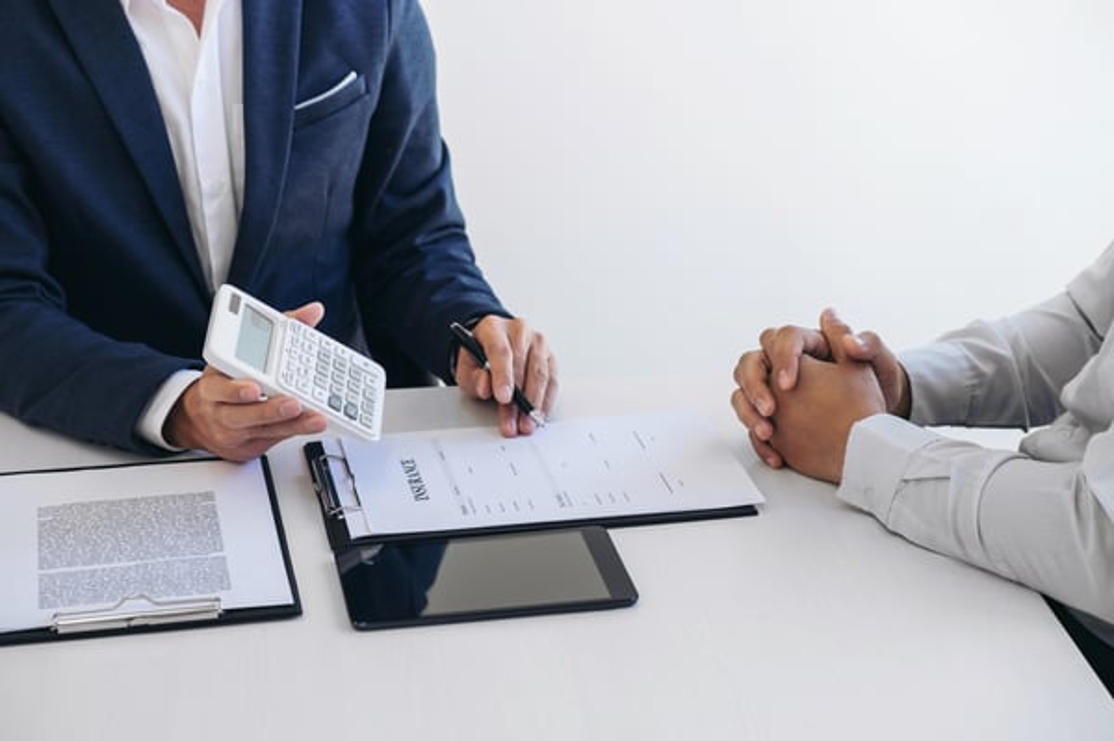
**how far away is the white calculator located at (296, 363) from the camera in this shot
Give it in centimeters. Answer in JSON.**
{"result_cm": 156.9}

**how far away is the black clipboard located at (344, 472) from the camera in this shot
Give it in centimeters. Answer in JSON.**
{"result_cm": 157.9}

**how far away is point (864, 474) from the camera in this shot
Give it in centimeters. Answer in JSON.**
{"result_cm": 157.4}

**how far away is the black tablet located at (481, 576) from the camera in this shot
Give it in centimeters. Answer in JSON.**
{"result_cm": 147.0}

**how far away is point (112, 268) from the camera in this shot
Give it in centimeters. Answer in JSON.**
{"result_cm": 179.4}

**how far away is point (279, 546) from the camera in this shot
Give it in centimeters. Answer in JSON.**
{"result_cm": 148.3}

